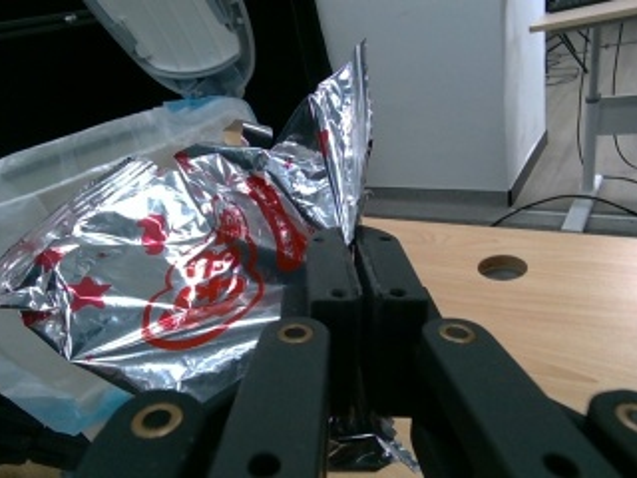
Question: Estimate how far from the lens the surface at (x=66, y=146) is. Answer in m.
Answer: ~0.360 m

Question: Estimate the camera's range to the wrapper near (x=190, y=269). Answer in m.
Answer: ~0.124 m

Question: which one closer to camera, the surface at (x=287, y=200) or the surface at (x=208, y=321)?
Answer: The surface at (x=208, y=321)

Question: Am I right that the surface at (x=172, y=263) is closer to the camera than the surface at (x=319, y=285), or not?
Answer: No

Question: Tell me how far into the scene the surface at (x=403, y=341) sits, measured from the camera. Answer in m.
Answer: ~0.080 m

